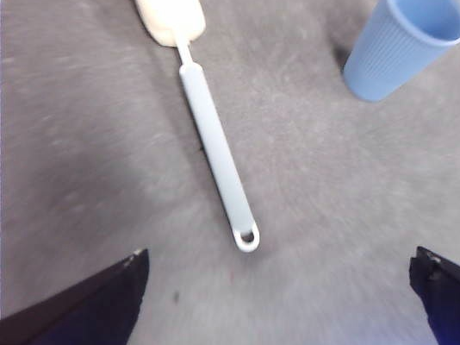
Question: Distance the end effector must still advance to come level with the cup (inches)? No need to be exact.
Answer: 12 inches

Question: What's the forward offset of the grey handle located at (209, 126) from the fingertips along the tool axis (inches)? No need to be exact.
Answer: 8 inches

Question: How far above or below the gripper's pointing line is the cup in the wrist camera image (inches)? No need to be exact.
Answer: up by 3 inches

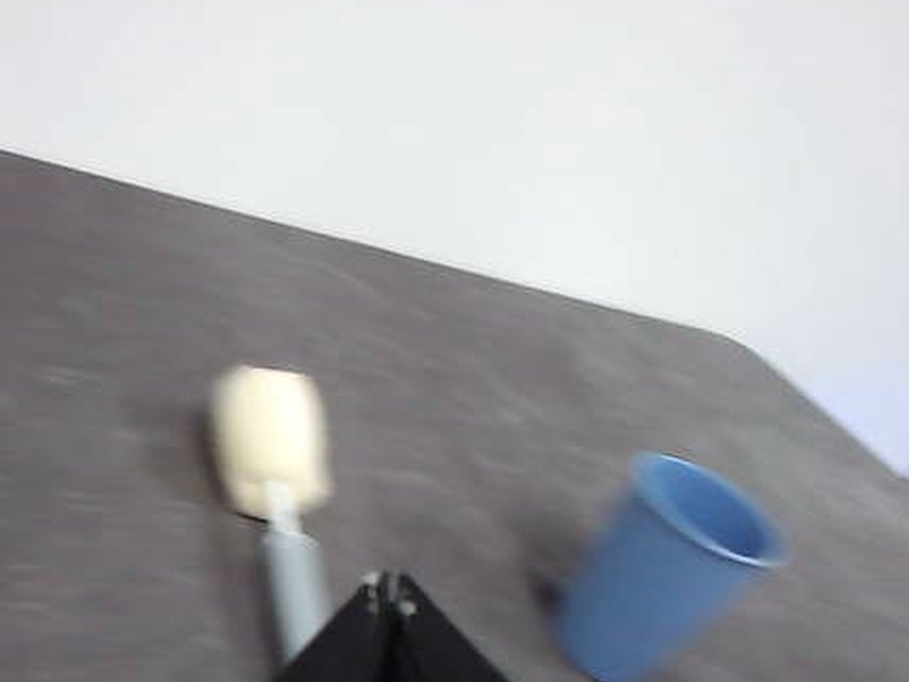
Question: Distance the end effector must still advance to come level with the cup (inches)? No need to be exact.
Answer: 12 inches

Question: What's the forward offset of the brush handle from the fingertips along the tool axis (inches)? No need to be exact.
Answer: 10 inches

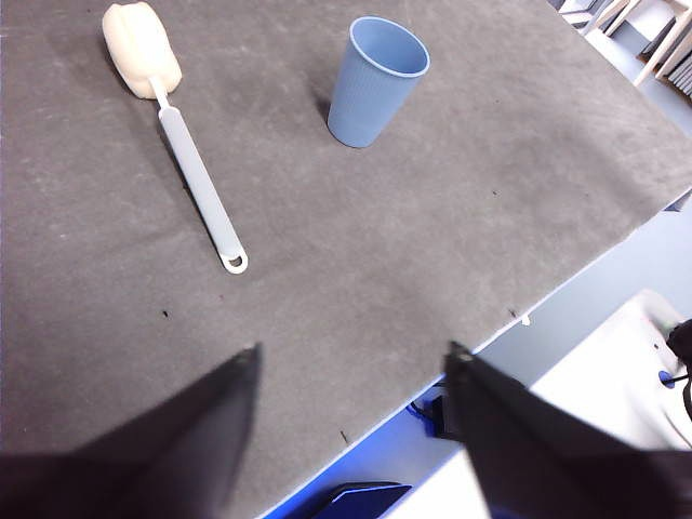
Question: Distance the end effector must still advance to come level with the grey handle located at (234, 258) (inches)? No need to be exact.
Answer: 10 inches

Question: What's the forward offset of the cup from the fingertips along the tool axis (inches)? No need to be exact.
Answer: 15 inches

